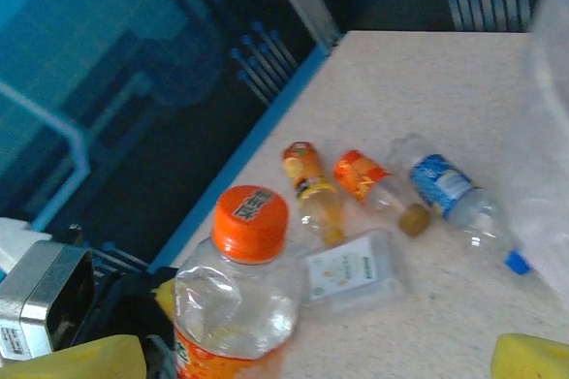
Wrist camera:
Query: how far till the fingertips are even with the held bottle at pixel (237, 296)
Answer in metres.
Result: 0.062 m.
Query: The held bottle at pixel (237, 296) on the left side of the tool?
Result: Yes.
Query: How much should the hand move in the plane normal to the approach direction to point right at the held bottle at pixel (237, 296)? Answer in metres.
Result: 0.033 m to the left, then 0.032 m down.
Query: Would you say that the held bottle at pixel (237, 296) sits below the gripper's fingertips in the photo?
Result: No.
